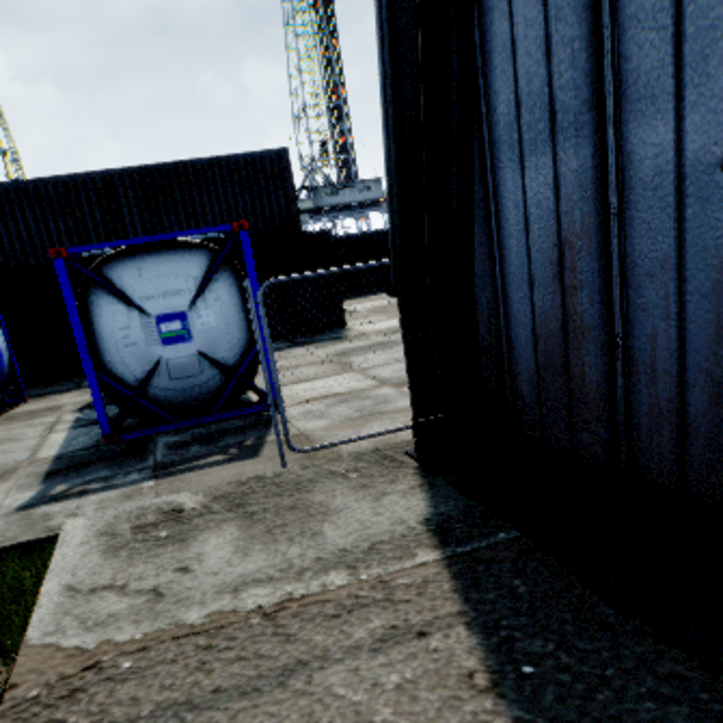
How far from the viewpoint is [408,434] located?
29.0ft

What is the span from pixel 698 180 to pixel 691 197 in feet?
0.24

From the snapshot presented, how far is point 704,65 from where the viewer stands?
9.61 ft

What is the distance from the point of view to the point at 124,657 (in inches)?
138

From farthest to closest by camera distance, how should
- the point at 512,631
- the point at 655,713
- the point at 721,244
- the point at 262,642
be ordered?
the point at 262,642 > the point at 512,631 > the point at 721,244 > the point at 655,713

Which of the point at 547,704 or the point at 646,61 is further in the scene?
the point at 646,61

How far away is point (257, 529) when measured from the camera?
16.5 feet

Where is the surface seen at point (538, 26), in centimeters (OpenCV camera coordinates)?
(94, -172, 399)

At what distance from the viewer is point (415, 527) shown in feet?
15.2

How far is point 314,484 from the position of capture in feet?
19.3

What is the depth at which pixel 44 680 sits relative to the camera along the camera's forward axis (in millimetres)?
3392

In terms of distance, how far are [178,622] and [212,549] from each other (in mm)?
1014

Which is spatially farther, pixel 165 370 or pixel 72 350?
pixel 72 350

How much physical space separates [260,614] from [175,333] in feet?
26.6

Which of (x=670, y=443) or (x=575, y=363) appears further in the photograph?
(x=575, y=363)

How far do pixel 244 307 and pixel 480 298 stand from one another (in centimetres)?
714

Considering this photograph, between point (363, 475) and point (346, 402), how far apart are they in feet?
17.9

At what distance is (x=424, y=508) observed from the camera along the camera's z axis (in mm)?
4965

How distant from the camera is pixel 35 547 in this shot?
23.3 feet

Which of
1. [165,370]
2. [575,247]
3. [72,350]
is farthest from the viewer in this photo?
[72,350]

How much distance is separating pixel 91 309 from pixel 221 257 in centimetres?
217

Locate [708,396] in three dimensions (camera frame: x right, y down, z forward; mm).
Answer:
(1559, 173, 3100)

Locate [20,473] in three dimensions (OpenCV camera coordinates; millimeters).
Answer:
(-4979, 1690, 9984)
